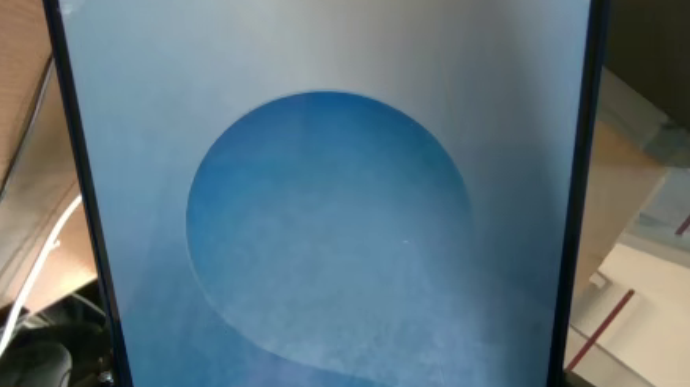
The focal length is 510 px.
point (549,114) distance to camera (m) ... 0.074
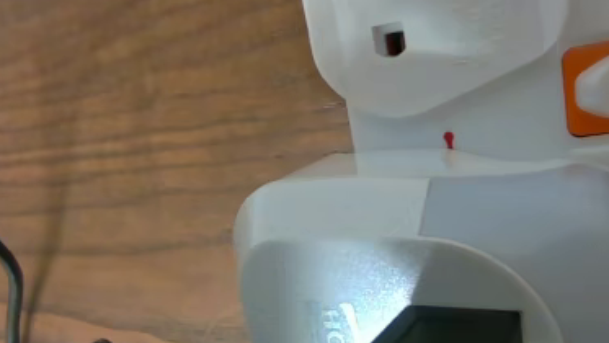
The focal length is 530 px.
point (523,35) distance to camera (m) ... 0.085
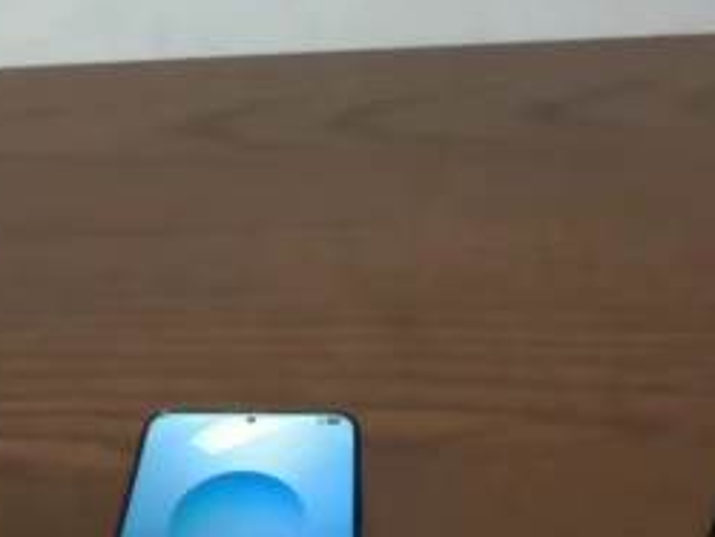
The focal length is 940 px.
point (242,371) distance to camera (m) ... 0.357
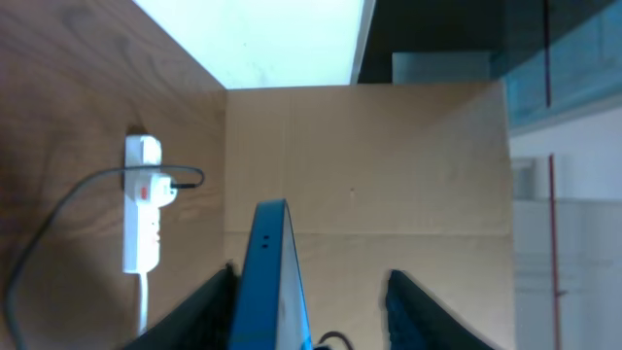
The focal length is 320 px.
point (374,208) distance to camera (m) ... 0.837
